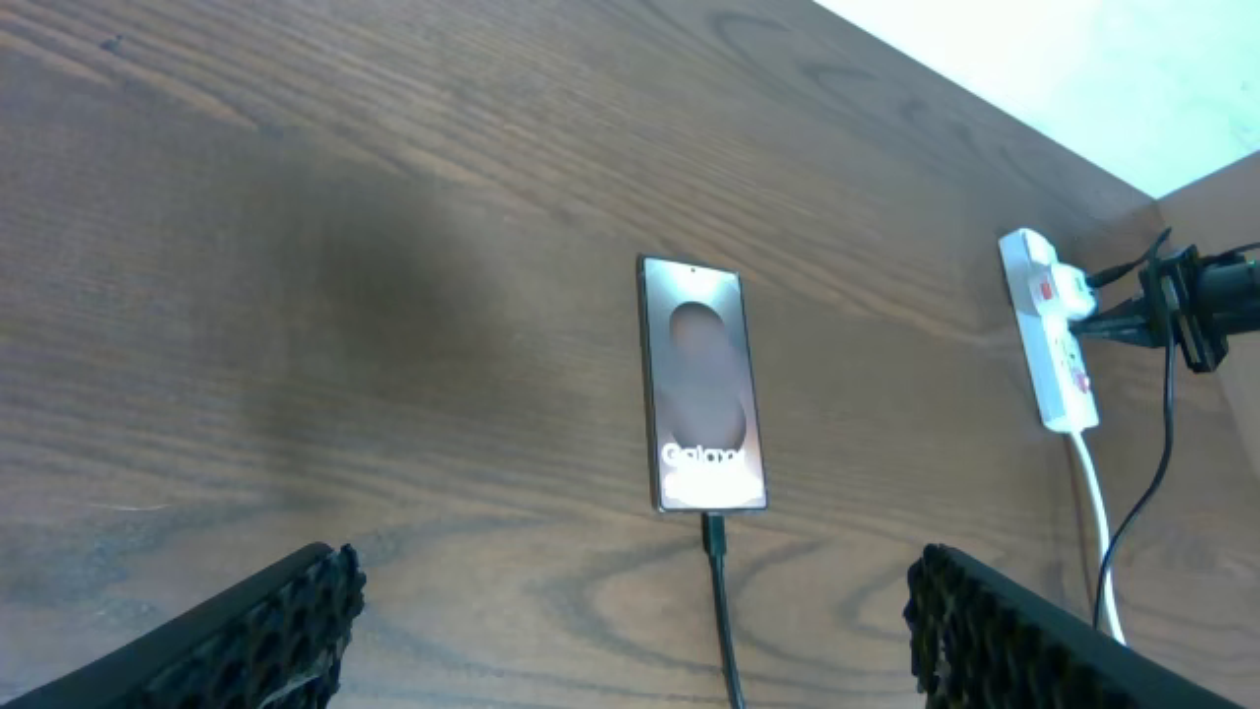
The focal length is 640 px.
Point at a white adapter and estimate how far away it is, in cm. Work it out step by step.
Pixel: (1052, 294)
Opposite edges: (1036, 233), (1085, 427)
Span in pixels = sqrt((1085 - 1036)^2 + (427 - 233)^2) = 200 px
Real span: about 19.8 cm
Depth = focal length * real span / span in pixels = 640 * 19.8 / 200 = 63.4 cm
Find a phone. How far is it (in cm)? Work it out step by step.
Pixel: (693, 327)
Opposite edges: (693, 265), (711, 510)
Span in pixels = sqrt((711 - 693)^2 + (510 - 265)^2) = 246 px
Real span: about 15.9 cm
Depth = focal length * real span / span in pixels = 640 * 15.9 / 246 = 41.4 cm
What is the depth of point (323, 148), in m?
0.335
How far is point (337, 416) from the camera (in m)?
0.296
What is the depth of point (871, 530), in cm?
43.8
